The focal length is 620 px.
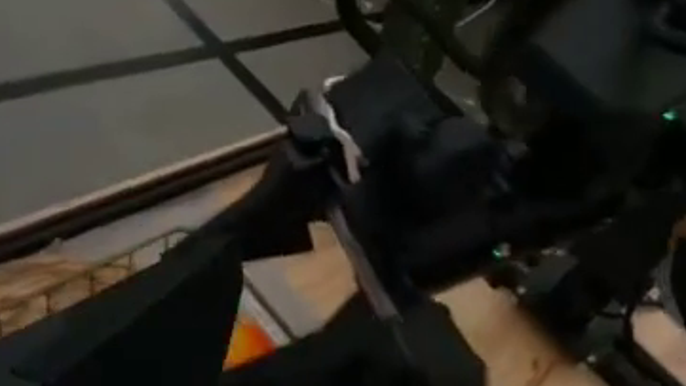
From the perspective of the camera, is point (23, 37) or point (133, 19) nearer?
point (23, 37)

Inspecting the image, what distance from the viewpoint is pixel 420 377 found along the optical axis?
0.653 feet

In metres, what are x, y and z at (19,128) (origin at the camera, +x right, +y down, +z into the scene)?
(-0.858, -0.176, 1.730)

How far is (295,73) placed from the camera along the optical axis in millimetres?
2345

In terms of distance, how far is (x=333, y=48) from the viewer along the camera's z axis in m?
2.55

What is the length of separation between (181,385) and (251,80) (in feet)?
7.20

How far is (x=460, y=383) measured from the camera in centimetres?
19.7

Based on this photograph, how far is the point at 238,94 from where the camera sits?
84.28 inches

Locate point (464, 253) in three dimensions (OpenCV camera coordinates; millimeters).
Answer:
(50, 25, 249)

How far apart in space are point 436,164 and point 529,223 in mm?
57

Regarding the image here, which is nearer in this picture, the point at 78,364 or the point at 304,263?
the point at 78,364

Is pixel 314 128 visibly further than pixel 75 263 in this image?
No

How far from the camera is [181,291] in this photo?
0.09m

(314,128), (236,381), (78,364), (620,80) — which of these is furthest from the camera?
(314,128)

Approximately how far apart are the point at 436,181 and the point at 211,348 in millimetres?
143

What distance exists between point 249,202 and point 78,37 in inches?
78.48

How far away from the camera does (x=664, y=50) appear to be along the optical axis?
209 millimetres

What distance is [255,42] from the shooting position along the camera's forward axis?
2.38 metres

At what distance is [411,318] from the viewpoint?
8.41 inches

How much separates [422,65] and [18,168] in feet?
4.59

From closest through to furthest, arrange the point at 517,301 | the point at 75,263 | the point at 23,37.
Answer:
1. the point at 75,263
2. the point at 517,301
3. the point at 23,37

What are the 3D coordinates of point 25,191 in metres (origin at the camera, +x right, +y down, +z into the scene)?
(-0.778, -0.007, 1.606)

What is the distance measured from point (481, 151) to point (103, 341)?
0.18 metres
